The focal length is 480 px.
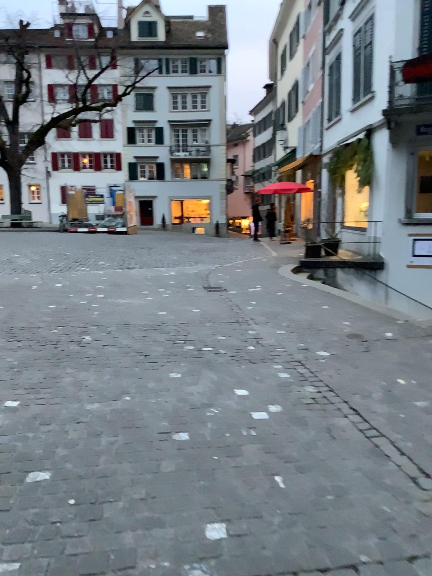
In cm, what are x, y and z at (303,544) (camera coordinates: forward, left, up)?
(185, -34, -102)

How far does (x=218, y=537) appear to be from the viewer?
187 centimetres

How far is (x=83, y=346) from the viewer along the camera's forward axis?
445cm

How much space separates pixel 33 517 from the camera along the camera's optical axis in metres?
1.97

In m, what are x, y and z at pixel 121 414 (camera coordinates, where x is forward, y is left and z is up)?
(3.00, 0.59, -0.83)

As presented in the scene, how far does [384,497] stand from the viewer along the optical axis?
217 centimetres

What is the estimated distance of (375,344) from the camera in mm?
4605

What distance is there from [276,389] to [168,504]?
1563 millimetres

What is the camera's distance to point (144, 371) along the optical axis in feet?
12.6

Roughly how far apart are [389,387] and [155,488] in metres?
2.05

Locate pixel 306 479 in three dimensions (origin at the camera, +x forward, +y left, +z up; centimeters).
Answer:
(230, -44, -95)

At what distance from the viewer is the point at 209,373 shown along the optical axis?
12.5ft

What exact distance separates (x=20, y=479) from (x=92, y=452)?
1.24 feet

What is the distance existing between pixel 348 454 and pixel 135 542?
125cm

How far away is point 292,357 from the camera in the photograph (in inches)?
166

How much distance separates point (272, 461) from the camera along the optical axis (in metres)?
2.47

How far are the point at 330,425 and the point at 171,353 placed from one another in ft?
5.98
